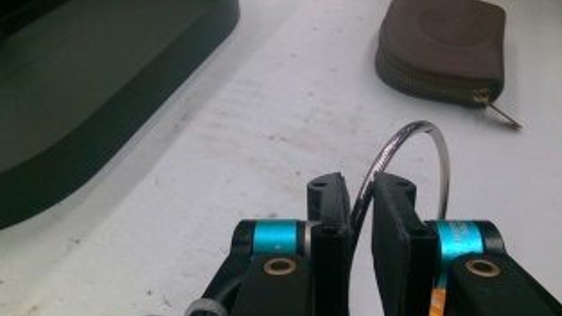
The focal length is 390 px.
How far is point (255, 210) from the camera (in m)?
0.19
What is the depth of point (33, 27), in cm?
27.7
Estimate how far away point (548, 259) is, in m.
0.19
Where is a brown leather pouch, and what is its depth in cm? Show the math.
Pixel: (442, 27)
Opposite edges: (379, 33), (501, 57)
Size in pixels = sqrt((501 - 379)^2 + (57 - 33)^2) = 124 px
Physical size ≈ 8.0 cm
Distance from the camera = focal length * physical size / size in pixels = 390 * 8.0 / 124 = 25.2 cm
